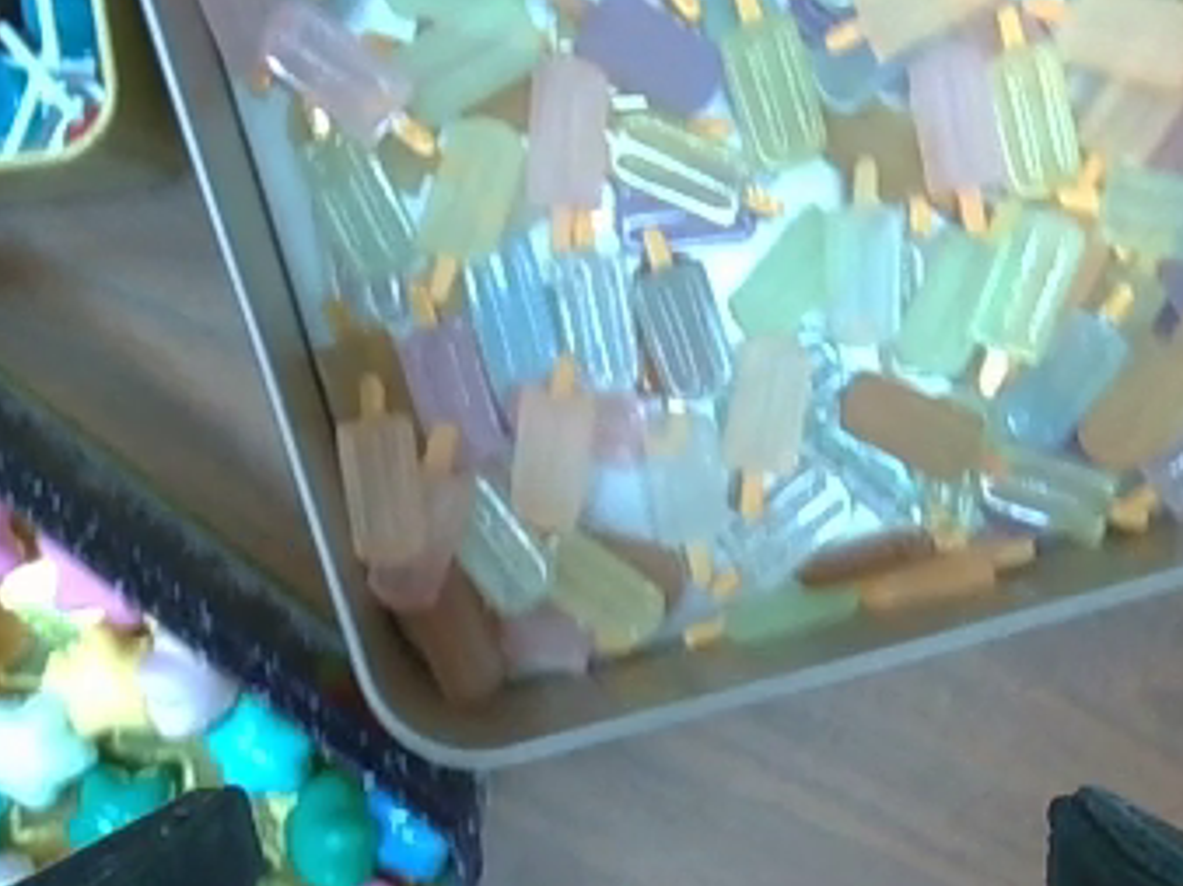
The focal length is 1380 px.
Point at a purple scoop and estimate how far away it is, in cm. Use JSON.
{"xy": [656, 61], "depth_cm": 25.5}
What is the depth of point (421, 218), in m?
0.257
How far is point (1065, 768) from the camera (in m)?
0.303
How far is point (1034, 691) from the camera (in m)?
0.298
